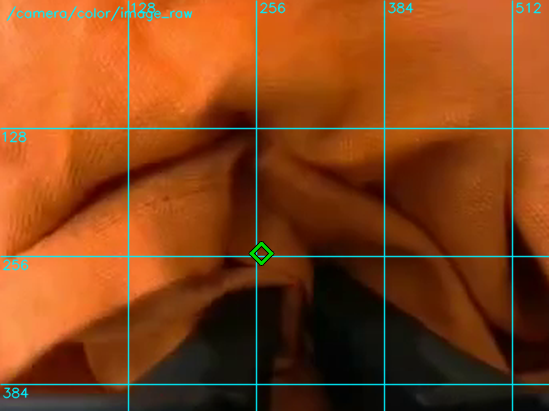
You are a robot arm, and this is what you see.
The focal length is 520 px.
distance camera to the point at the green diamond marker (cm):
8.5
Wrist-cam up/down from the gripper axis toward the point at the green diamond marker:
up
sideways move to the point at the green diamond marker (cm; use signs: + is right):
-0.7
